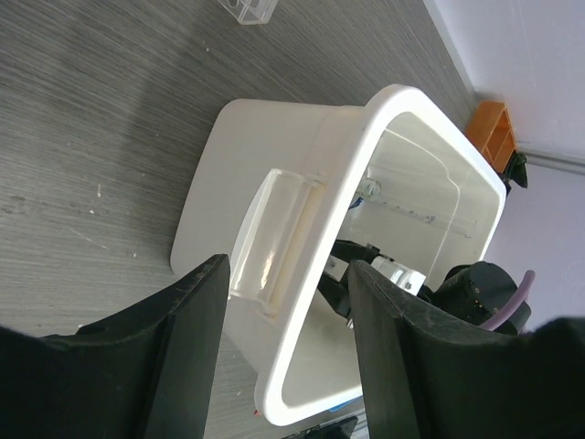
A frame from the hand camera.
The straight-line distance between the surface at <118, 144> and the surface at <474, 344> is 29 cm.
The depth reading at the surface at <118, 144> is 27 cm.
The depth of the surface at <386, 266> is 31 cm.
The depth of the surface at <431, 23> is 51 cm.
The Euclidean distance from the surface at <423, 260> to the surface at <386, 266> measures 19 cm.
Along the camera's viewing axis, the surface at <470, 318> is 32 cm out.
